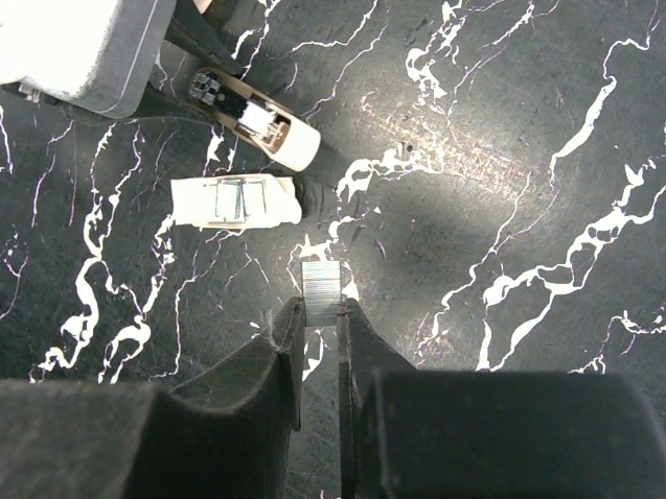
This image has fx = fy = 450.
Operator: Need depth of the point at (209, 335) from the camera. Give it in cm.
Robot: Approximately 30.4 centimetres
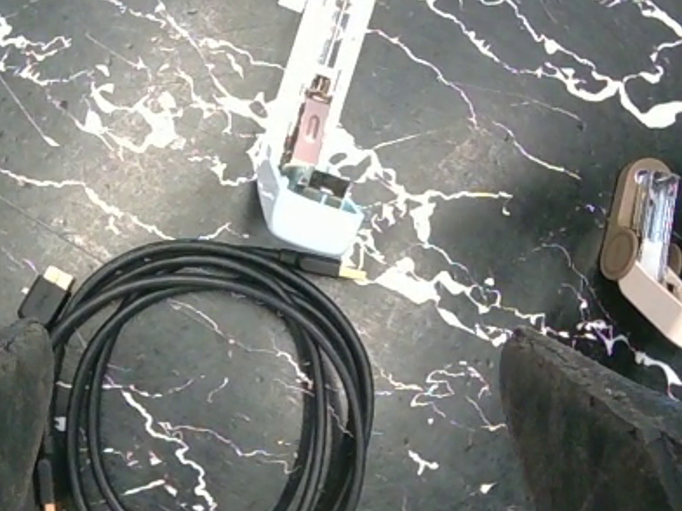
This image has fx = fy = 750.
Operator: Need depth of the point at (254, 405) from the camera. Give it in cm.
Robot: Approximately 33.7 centimetres
